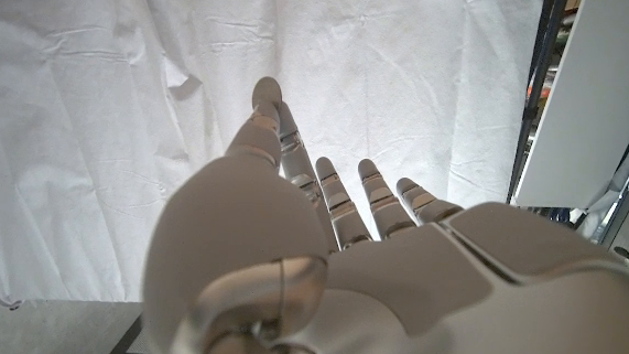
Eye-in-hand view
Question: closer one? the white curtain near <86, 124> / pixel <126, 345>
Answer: The white curtain near <86, 124>

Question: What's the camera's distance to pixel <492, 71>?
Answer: Roughly 0.573 m

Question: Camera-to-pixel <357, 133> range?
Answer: Roughly 0.644 m

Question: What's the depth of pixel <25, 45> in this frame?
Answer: Roughly 0.562 m

